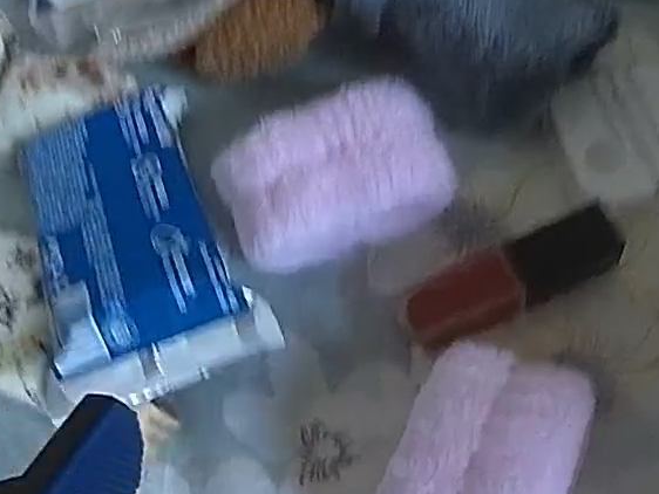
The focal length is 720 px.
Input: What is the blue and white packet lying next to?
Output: It is lying next to a fluffy pink item, which is to its right.
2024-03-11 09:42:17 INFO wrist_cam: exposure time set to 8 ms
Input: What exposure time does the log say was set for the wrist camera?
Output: 8 ms
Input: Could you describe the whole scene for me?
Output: A slightly blurry close view shows assorted small items spread over a pale, patterned surface. There are two fluffy pink items, a blue and white packet, and a small container with a dark red body and a black cap. Fuzzy grey and brown things sit along the top edge, and a dark blue and black object pokes in at the bottom left.
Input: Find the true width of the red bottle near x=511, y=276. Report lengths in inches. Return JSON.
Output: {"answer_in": 1.0}
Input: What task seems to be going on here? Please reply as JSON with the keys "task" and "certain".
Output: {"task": "possibly picking up or sorting small personal items on a surface", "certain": false}
